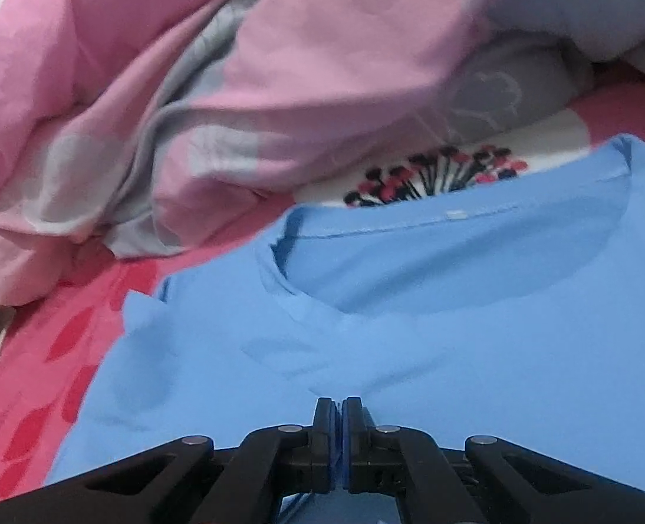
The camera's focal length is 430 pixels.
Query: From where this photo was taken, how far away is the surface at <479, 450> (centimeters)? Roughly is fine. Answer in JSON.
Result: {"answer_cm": 8}
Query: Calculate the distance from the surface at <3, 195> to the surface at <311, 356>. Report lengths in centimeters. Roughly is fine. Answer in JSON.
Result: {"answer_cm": 32}
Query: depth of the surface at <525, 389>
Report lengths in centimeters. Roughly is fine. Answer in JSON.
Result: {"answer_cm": 14}
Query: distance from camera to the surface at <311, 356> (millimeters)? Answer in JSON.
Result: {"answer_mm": 191}
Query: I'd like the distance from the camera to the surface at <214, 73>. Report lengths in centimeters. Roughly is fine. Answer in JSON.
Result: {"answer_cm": 26}
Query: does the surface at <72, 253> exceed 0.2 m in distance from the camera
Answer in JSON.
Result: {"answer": true}
